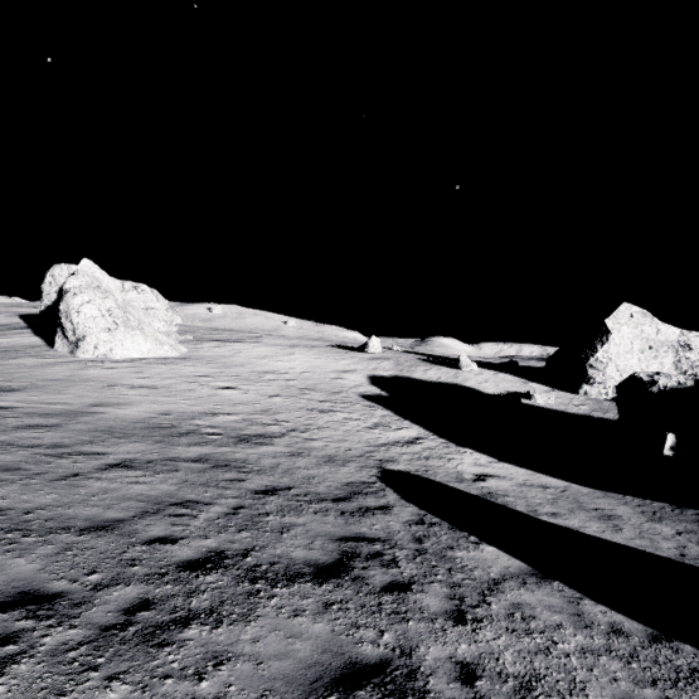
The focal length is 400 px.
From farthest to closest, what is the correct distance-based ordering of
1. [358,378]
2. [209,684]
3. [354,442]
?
[358,378] → [354,442] → [209,684]

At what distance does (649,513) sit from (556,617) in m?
10.0

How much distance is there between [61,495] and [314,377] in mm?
22938

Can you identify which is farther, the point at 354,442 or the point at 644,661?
the point at 354,442

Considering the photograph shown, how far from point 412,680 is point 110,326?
103 ft

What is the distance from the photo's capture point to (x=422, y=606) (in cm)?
610

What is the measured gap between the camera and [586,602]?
7244 millimetres

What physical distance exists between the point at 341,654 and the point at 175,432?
11862mm

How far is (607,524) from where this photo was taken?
481 inches

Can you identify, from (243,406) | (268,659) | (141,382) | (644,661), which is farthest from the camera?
(141,382)

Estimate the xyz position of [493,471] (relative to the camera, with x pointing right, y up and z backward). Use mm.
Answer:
(5944, -5157, -16927)

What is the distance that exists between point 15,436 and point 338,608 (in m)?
11.4

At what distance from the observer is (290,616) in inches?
206

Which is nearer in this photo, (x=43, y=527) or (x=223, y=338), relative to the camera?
(x=43, y=527)

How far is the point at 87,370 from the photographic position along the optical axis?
23694 mm

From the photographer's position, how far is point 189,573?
5.86 metres

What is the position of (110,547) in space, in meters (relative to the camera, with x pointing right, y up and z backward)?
(-3.90, -3.23, -6.21)

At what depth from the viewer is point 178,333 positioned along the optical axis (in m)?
41.2

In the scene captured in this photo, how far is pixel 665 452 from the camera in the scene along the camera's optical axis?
15161 millimetres

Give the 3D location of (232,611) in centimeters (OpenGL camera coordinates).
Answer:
(-156, -349, -511)

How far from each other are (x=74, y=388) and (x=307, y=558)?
17549 millimetres

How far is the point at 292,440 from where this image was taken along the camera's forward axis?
53.9 ft

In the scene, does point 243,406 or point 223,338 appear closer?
point 243,406
